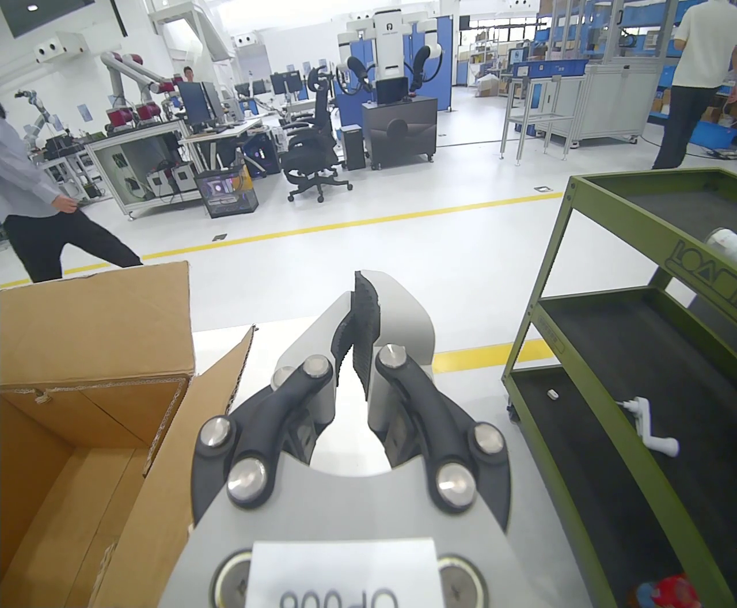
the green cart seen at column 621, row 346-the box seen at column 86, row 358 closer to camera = box
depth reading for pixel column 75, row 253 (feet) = 8.8
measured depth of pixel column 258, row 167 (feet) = 11.6
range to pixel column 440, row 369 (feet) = 3.8
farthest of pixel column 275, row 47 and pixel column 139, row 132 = pixel column 275, row 47
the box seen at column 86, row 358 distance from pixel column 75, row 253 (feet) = 11.5
